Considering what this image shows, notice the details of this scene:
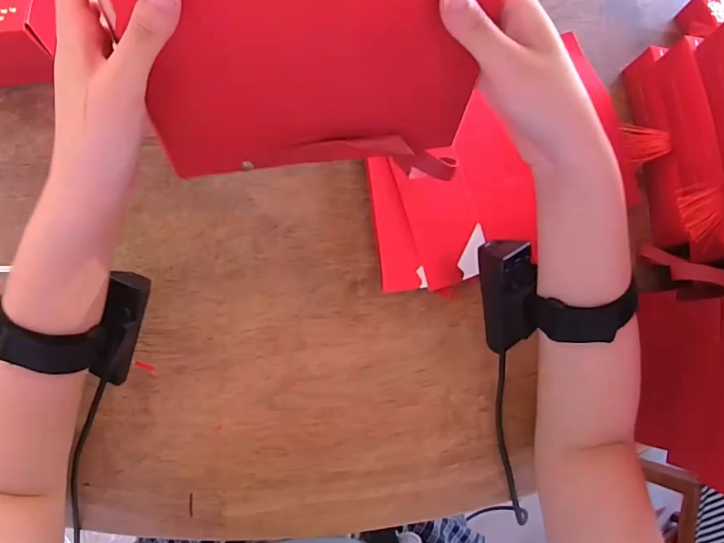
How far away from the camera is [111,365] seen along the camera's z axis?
27.7cm

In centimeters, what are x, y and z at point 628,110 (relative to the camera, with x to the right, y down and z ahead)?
(28.0, -14.1, 44.5)

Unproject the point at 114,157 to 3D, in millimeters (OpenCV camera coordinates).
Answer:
(-102, -47, 189)

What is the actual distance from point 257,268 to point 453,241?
14.5cm

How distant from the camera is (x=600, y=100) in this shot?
0.40m

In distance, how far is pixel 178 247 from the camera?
13.59 inches

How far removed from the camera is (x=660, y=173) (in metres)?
0.41

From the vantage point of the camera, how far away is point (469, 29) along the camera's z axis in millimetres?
198

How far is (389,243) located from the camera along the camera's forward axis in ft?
1.20

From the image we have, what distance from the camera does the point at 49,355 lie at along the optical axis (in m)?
0.22

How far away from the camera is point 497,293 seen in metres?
0.32

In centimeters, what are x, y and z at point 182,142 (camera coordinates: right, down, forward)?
(-9.9, -7.2, 26.6)

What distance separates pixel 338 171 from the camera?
0.38m
